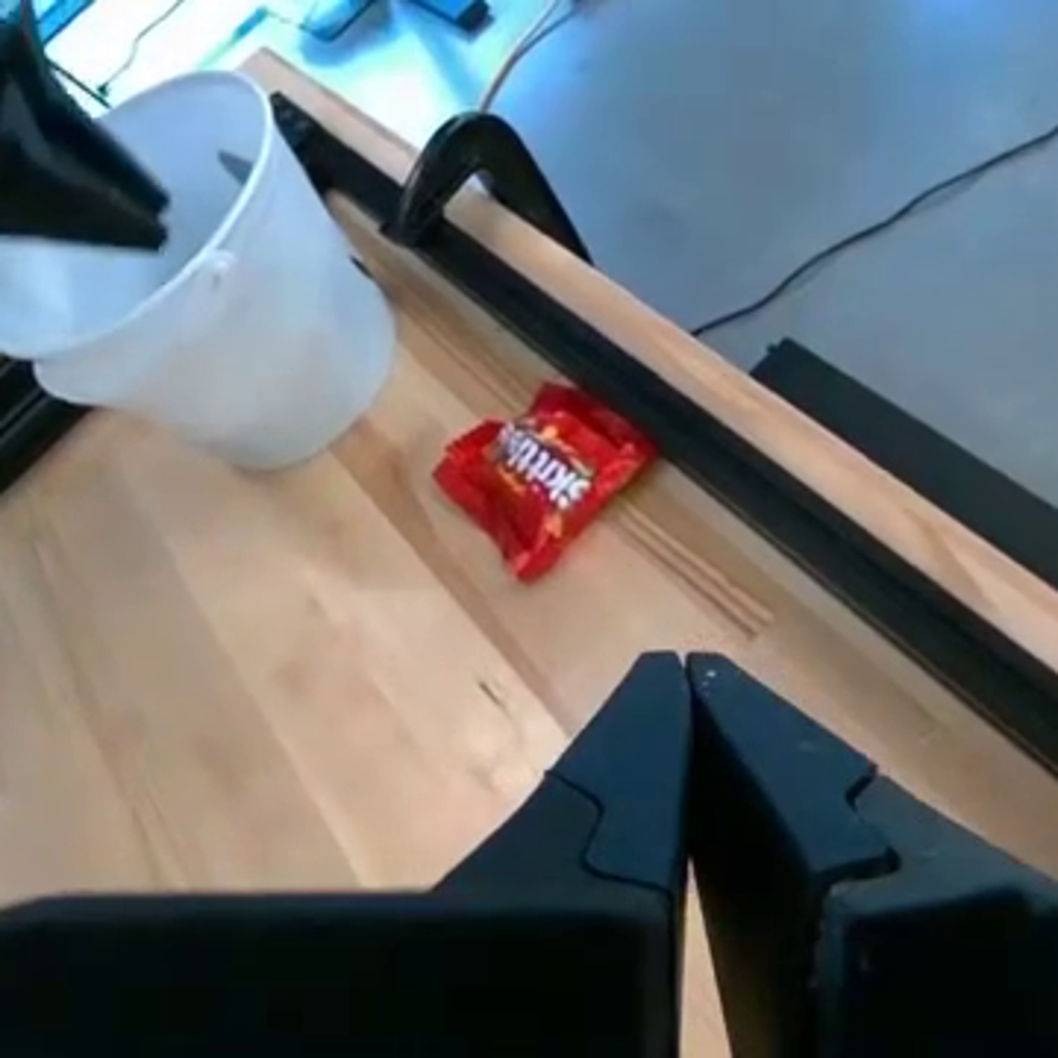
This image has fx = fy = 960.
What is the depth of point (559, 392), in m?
0.390
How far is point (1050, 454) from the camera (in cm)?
122.0
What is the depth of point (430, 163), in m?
0.440
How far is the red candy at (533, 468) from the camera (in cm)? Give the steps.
Physical size ≈ 6.6 cm
Edge pixels: (480, 525), (595, 403)
Apparent size = √((595 − 480)² + (525 − 403)²) = 168 px
Distance from the camera = focal length × physical size ÷ apparent size = 960 × 6.6 ÷ 168 = 37.7 cm
